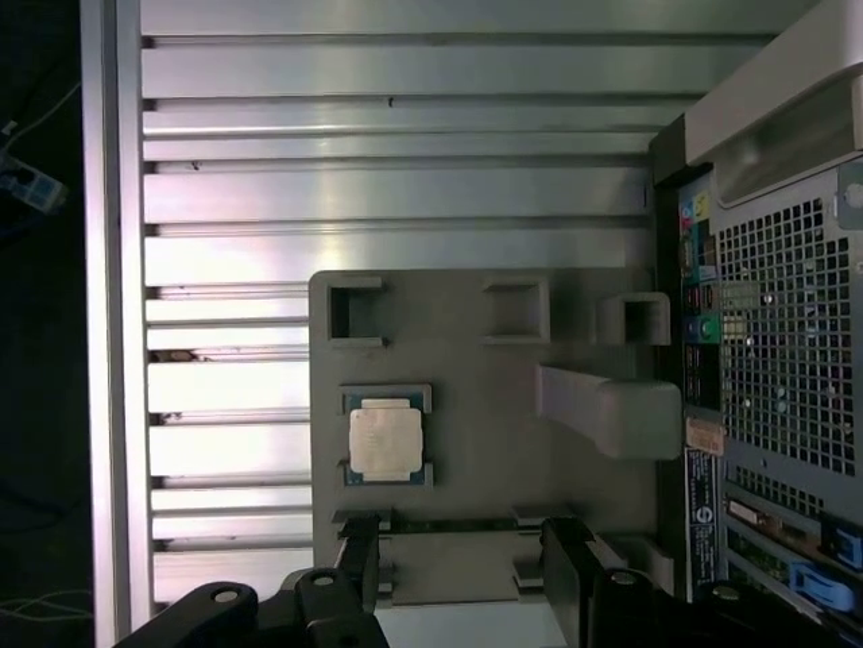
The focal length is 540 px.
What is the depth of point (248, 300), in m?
0.334
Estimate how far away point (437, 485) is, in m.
0.331
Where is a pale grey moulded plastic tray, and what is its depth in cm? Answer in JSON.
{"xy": [472, 407], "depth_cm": 33.2}
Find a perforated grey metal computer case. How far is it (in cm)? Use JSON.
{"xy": [789, 339], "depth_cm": 23.4}
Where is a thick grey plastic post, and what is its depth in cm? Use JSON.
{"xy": [614, 412], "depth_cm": 19.7}
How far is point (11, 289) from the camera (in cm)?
110.2
